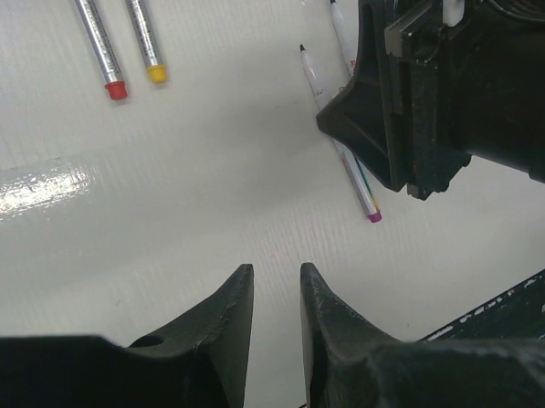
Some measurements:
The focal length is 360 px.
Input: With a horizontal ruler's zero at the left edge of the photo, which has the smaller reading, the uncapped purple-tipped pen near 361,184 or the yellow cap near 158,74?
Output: the yellow cap
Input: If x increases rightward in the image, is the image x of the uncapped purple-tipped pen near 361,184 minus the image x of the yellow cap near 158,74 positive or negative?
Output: positive
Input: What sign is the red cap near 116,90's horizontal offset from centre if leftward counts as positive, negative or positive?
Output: positive
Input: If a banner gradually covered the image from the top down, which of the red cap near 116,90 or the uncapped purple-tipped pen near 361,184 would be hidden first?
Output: the red cap
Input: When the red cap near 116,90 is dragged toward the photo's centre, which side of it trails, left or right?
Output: left
